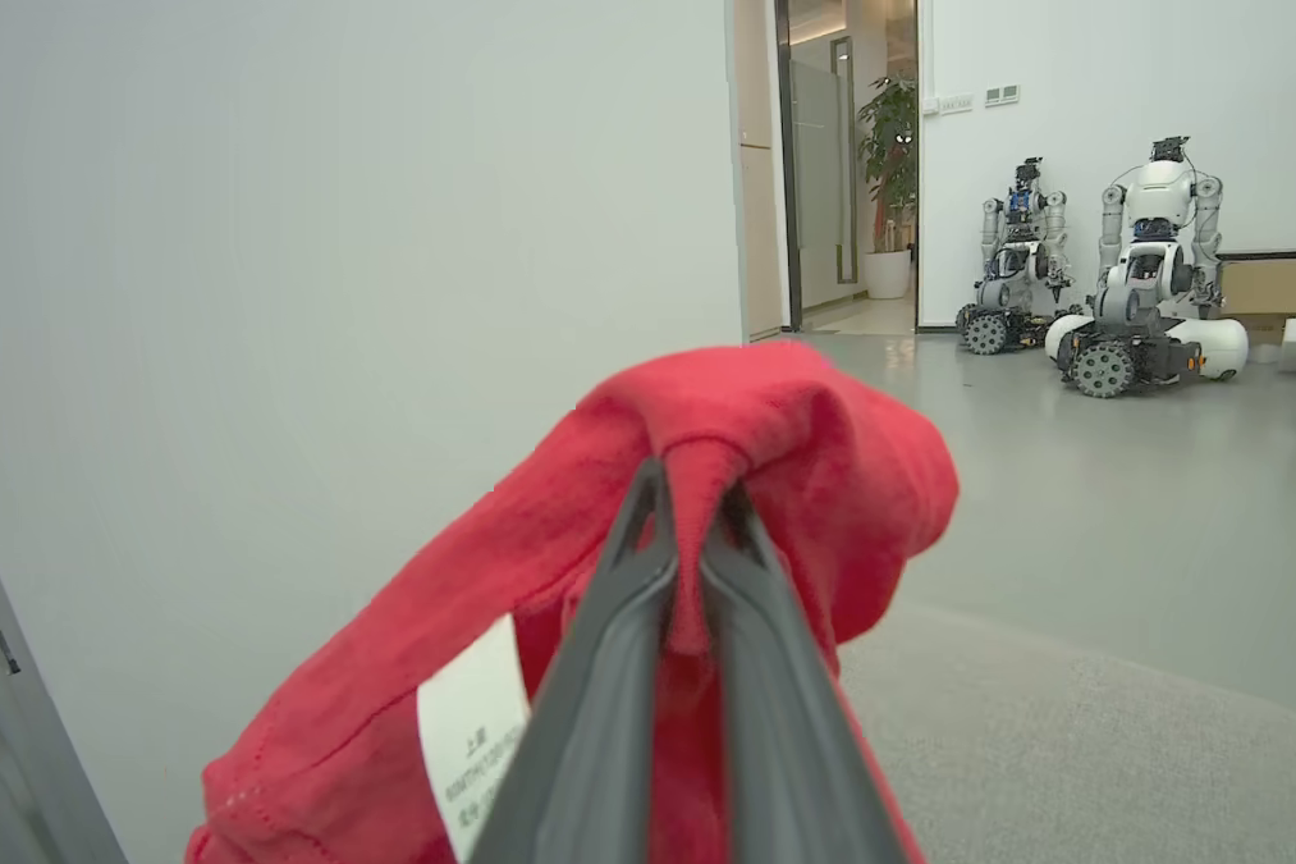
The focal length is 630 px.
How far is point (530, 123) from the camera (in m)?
0.703
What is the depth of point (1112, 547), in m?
1.459
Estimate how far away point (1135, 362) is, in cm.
238.5
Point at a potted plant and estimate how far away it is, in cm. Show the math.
Pixel: (888, 117)
Opposite edges: (888, 76), (888, 297)
Apparent span = 297 - 76 = 221 px
True span ≈ 150.1 cm
Depth = focal length · true span / apparent span = 630 · 150.1 / 221 = 427.9 cm
